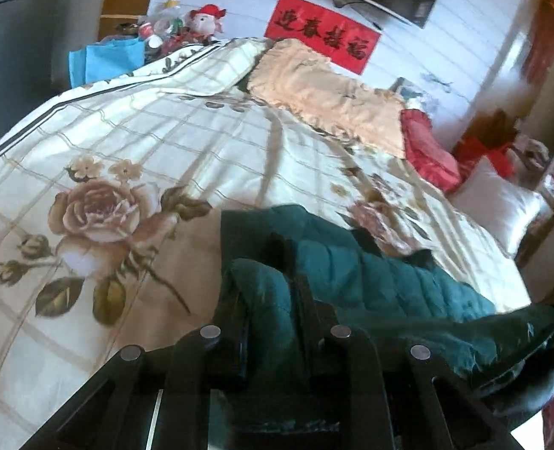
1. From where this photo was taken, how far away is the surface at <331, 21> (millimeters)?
903 mm
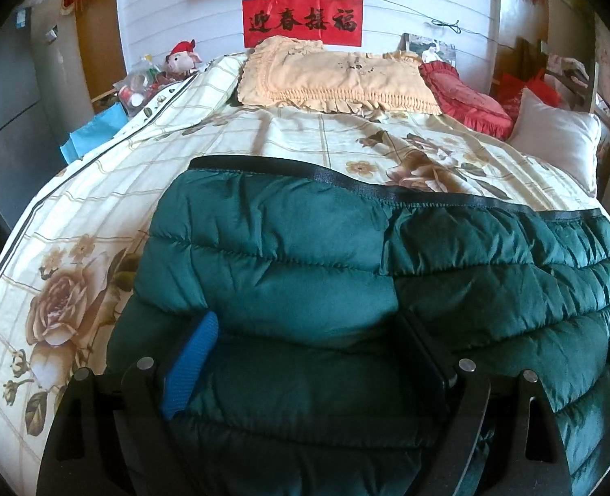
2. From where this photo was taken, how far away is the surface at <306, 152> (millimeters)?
352 mm
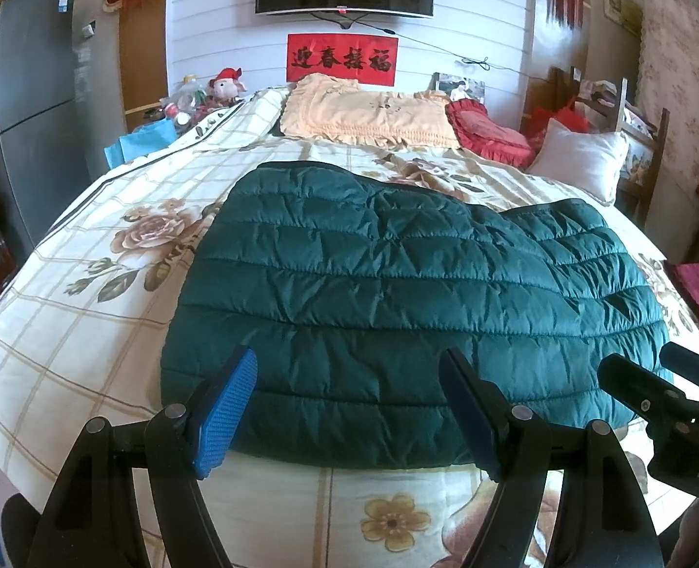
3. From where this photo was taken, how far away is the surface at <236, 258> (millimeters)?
208 mm
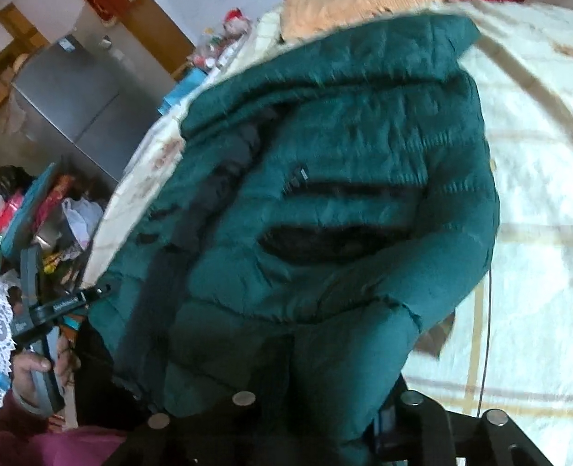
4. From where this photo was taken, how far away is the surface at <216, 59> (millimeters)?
1226 mm
